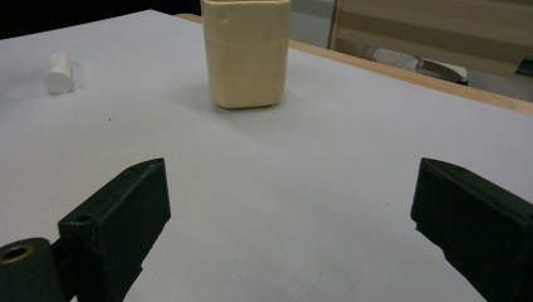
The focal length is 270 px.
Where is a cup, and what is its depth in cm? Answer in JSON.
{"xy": [248, 50], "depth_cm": 25.8}
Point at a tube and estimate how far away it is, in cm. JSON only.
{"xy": [59, 72], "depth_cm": 31.2}
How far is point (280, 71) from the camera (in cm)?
28.0
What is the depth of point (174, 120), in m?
0.285
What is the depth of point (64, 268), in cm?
5.7
